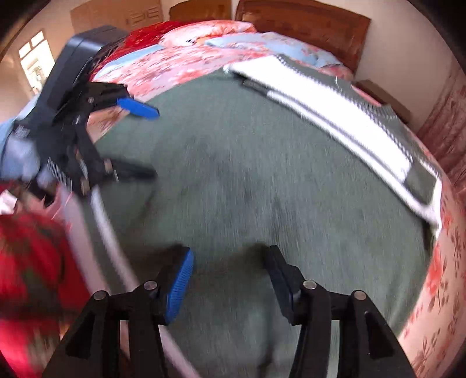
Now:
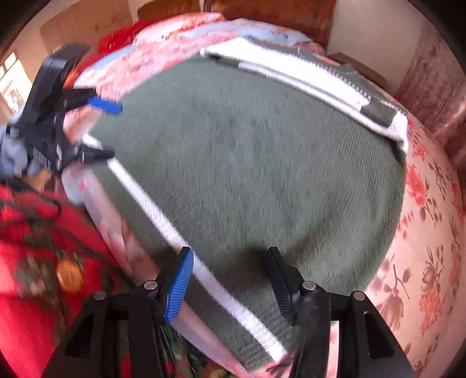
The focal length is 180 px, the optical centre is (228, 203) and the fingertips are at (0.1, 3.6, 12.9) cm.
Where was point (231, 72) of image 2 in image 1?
[258, 100]
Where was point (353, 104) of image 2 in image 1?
[396, 173]
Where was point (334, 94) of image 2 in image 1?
[378, 155]
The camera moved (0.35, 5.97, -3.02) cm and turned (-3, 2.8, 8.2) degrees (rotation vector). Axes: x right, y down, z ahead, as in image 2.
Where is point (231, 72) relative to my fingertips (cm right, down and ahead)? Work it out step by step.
In image 1: (258, 100)
Lens distortion: too large to triangulate
Estimated depth ≈ 20.9 cm
Right of the camera ≈ 0.6 cm
Down from the camera ≈ -18.9 cm
From the fingertips = (right, down, depth) − fingertips = (0.6, -18.9, 20.9) − (0.1, 3.6, 12.9) = (0.5, -22.5, 8.0) cm
Between the fingers? no
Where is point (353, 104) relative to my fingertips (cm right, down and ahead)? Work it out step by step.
In image 1: (396, 173)
Lens distortion: too large to triangulate
Estimated depth ≈ 17.3 cm
Right of the camera ≈ 17.1 cm
Down from the camera ≈ -13.5 cm
From the fingertips = (right, down, depth) − fingertips = (17.1, -13.5, 17.3) − (0.1, 3.6, 12.9) = (17.0, -17.1, 4.4) cm
Between the fingers? no
